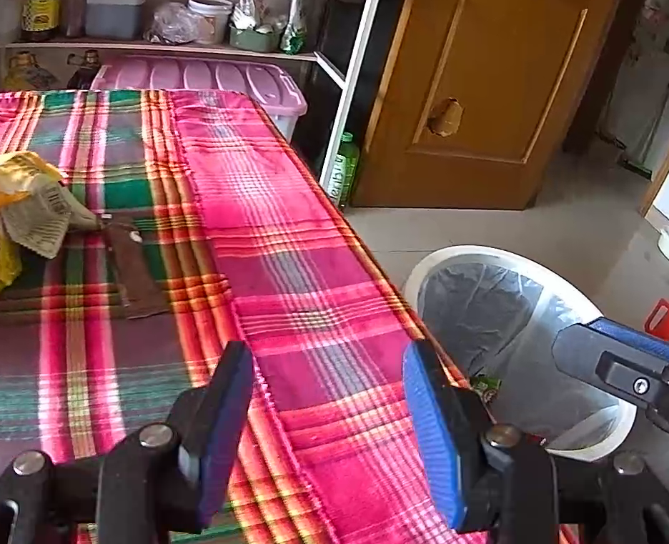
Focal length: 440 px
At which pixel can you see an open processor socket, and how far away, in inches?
I can't answer that: there isn't an open processor socket in the photo.
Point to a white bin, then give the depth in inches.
(483, 312), 18.2 inches
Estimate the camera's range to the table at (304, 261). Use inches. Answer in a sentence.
I'd estimate 11.2 inches.
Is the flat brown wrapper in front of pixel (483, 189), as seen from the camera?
Yes.
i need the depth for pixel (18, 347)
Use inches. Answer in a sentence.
I'd say 7.0 inches.
